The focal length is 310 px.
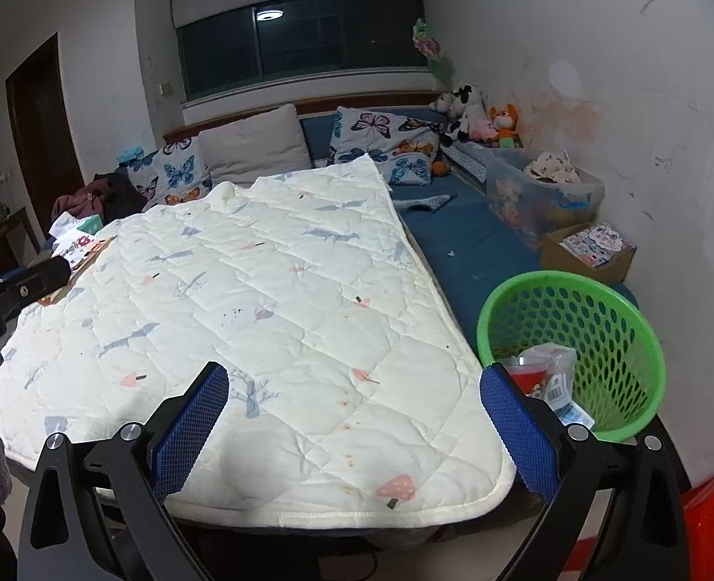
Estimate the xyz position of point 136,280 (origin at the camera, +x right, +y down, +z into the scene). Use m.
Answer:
(-0.358, -0.012, 0.417)

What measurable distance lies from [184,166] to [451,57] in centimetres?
185.2

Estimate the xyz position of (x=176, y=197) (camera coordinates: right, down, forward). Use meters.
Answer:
(-1.030, -0.521, 1.511)

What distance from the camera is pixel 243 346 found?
297 mm

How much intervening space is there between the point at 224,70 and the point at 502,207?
7.761ft

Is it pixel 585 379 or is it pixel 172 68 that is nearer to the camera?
pixel 585 379

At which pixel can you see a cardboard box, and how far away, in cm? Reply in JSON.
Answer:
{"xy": [590, 249], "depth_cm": 74.3}

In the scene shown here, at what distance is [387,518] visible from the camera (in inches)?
6.48

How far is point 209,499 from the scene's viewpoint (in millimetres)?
172

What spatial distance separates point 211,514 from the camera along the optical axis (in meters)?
0.163

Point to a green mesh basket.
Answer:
(605, 315)

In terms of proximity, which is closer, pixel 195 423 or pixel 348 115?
pixel 195 423

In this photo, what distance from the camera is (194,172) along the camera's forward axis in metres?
1.530

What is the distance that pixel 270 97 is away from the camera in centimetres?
201.4

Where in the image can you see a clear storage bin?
(544, 193)

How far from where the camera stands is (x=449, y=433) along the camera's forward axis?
0.209 m

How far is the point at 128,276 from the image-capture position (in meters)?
0.437

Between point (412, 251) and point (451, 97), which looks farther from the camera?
point (451, 97)

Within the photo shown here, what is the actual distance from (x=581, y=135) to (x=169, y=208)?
1.336m

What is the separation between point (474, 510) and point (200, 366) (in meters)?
0.270
